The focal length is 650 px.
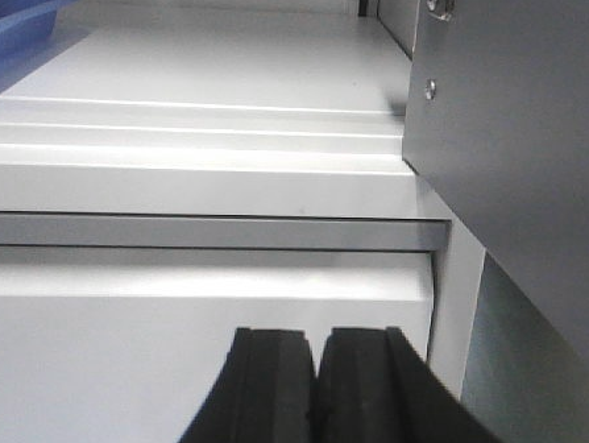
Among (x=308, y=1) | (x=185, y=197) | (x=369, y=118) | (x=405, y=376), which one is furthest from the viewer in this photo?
(x=308, y=1)

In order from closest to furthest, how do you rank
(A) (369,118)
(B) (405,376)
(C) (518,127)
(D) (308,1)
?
(B) (405,376)
(C) (518,127)
(A) (369,118)
(D) (308,1)

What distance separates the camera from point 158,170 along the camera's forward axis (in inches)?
12.00

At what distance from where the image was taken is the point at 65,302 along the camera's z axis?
0.341 m

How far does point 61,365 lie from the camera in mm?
357

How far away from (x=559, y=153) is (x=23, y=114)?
0.277m

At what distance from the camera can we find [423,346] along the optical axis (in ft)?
1.164

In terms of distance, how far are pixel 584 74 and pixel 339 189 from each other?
0.147 metres

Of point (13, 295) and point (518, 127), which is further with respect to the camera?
point (13, 295)

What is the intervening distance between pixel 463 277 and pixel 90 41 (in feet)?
1.157

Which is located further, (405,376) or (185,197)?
(185,197)

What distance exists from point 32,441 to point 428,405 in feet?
1.138

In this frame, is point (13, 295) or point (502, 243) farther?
point (13, 295)

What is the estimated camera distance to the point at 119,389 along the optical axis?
363mm

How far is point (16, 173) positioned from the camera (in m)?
0.303

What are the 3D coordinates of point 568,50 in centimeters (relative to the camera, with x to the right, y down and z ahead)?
(8.1, -5.0, 18.9)

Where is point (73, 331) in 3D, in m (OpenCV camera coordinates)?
(-0.115, 0.057, 0.348)

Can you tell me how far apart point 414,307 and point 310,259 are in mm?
62

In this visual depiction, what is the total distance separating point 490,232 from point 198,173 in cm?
13.8

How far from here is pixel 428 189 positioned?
32.2cm

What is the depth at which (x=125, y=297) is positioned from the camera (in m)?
0.342

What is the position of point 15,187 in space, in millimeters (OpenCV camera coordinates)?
(-127, -16, 305)

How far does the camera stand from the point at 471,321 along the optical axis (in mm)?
326
